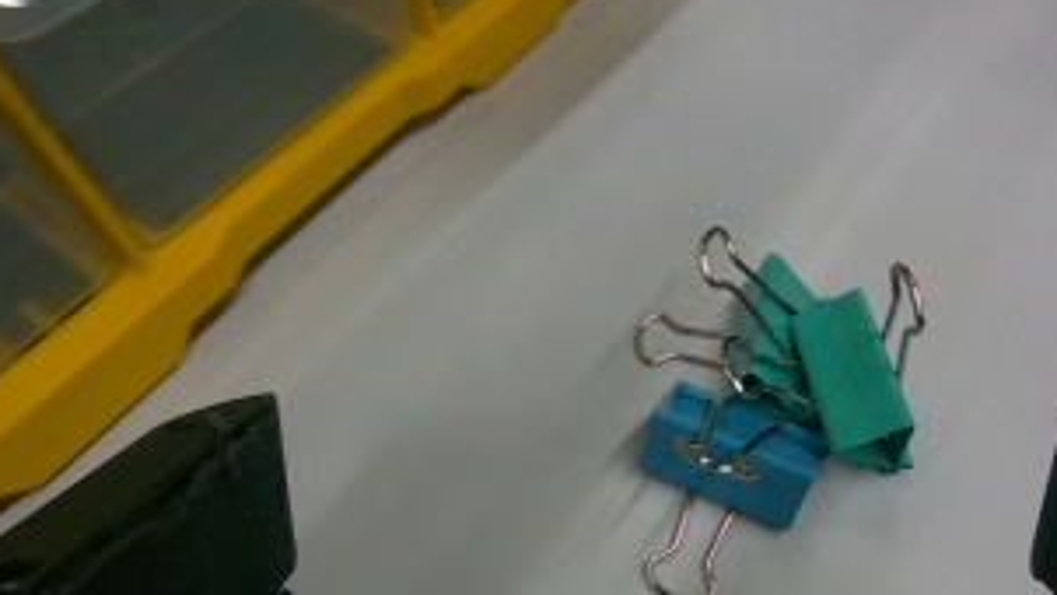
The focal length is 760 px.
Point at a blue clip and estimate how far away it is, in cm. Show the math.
Pixel: (729, 453)
Edge pixels: (654, 419), (811, 488)
Size in pixels = sqrt((811 - 654)^2 + (488 - 419)^2) = 171 px
Real size ≈ 4.1 cm
Distance = focal length * real size / size in pixels = 760 * 4.1 / 171 = 18.2 cm
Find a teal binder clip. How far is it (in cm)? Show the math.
Pixel: (852, 372)
Edge pixels: (850, 293), (905, 467)
Size in pixels = sqrt((905 - 850)^2 + (467 - 293)^2) = 182 px
Real size ≈ 4.7 cm
Distance = focal length * real size / size in pixels = 760 * 4.7 / 182 = 19.6 cm
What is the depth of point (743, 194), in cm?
25.2
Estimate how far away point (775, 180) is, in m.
0.254
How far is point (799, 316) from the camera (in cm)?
20.4
